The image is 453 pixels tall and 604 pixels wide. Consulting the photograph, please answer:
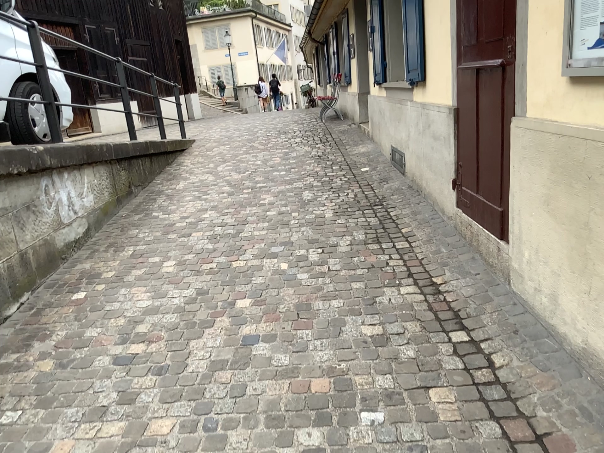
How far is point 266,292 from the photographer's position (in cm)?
316

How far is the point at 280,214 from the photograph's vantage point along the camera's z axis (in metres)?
4.61

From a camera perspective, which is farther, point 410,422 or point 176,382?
point 176,382

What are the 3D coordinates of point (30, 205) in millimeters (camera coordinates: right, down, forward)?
(-1918, -155, 3609)

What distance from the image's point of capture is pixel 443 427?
1.91m

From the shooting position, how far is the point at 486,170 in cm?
285

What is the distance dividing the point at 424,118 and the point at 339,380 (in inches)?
99.2

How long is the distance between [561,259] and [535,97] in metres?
0.72

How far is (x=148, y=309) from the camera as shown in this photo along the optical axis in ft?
10.2

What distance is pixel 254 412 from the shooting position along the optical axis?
2.10m

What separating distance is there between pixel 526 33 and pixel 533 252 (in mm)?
1010

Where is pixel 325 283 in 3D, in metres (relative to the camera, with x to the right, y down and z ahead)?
(0.18, 0.36, 3.21)

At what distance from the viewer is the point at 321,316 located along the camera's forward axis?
9.25 feet

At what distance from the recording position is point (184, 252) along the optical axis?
396 centimetres

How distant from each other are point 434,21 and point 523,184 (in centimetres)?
180

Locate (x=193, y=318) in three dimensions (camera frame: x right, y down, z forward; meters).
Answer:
(-0.60, 0.54, 2.93)

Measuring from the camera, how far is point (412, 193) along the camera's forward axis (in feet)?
15.2

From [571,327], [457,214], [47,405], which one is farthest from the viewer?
[457,214]

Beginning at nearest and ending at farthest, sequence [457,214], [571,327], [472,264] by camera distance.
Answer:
[571,327], [472,264], [457,214]

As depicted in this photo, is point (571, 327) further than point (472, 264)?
No

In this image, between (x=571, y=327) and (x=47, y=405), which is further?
(x=47, y=405)

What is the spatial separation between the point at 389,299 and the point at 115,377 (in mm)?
1530

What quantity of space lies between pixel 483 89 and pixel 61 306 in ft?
9.58
